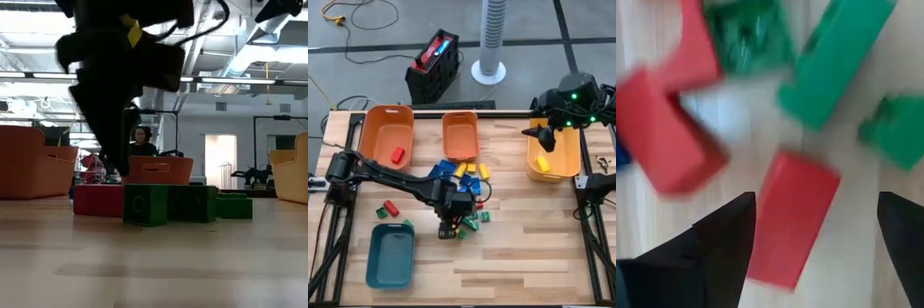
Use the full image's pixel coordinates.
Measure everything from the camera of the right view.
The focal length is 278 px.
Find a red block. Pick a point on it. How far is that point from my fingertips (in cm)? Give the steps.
Where the fingertips would meet: pixel (817, 205), depth: about 11.0 cm
Red block: pixel (790, 213), depth: about 12.0 cm
Ahead = object depth - fingertip depth = 12.0 - 11.0 = 1.0 cm
Right of the fingertips: about -1.1 cm
Down from the fingertips: about 0.5 cm
Straight-line distance = sqrt(ahead^2 + right^2 + down^2) = sqrt(1.0^2 + (-1.1)^2 + 0.5^2) = 1.6 cm
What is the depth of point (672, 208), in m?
0.148
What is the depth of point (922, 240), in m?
0.076
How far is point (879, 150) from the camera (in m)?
0.125
